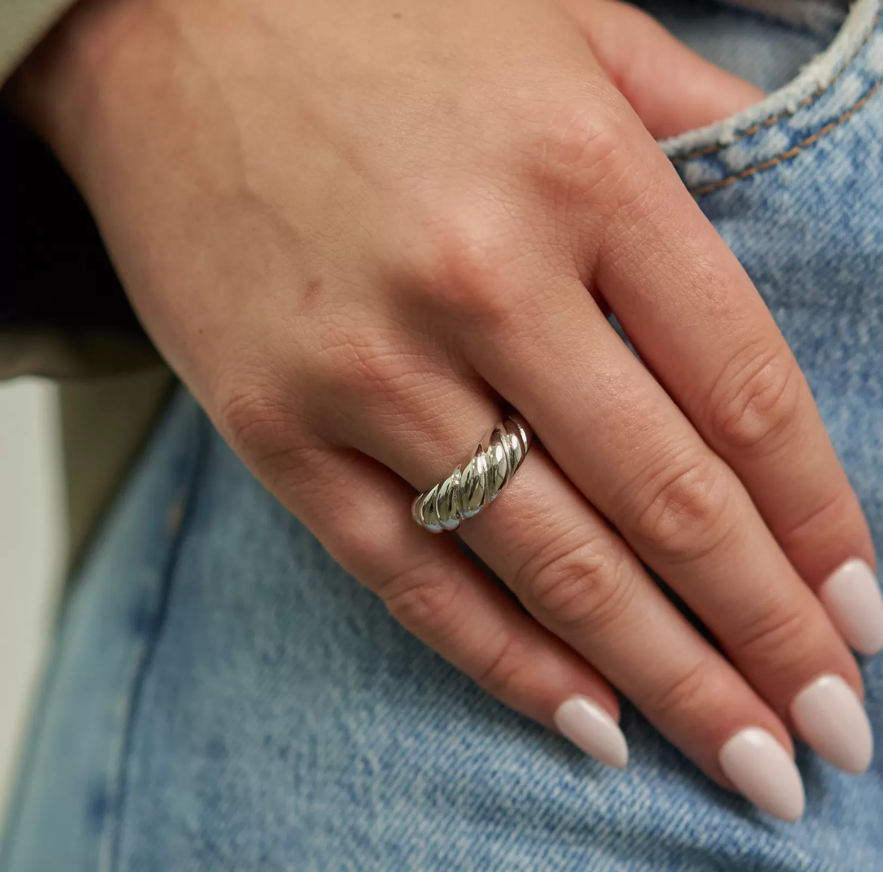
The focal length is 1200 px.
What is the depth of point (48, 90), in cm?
18.6
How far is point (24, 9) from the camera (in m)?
0.170
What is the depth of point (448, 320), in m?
0.160
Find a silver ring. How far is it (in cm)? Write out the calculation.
Pixel: (475, 479)
Opposite edges: (423, 527), (529, 428)
Span in pixels = sqrt((529 - 423)^2 + (527 - 428)^2) = 145 px
Physical span: about 2.0 cm
Depth = focal length * physical span / span in pixels = 1200 * 2.0 / 145 = 16.6 cm
